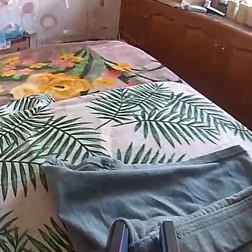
Along the viewing direction, how far away is the soft grey-blue cotton pants located at (151, 187) (mm)? Digits only. 206
Which is further off, point (220, 139) or point (25, 180)? point (220, 139)
What's the distance to point (55, 36) from the camera position (mm)? Digits only. 1816
How far is point (59, 206) from me, looking through this camera (mm)? Digits only. 189
Give the depth of point (208, 190) relative to the camera. In mm, please. Digits only. 217
Identify whichever of point (53, 24) and point (137, 151) lies farther from the camera. point (53, 24)
